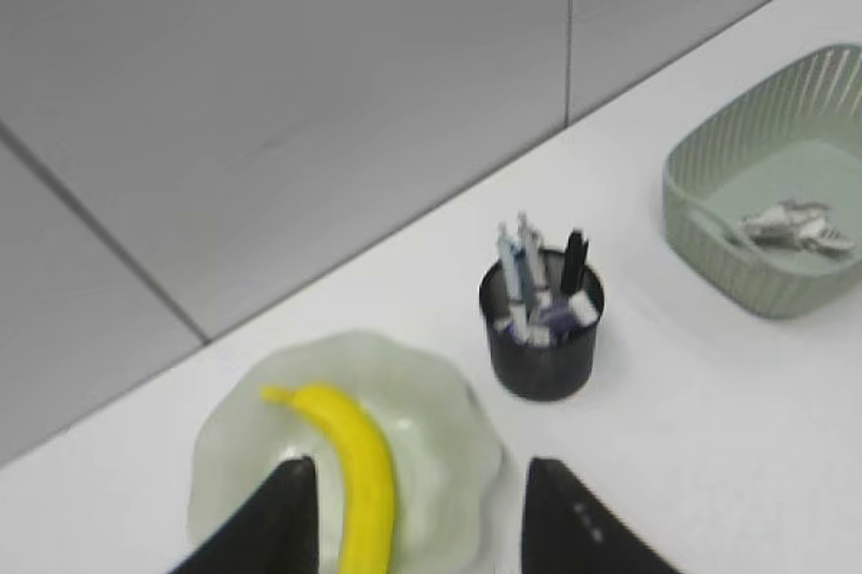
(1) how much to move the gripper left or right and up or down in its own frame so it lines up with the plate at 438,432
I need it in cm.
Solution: right: 2.2, then down: 19.1
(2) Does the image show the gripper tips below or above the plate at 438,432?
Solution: below
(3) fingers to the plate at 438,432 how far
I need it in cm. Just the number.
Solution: 40.9
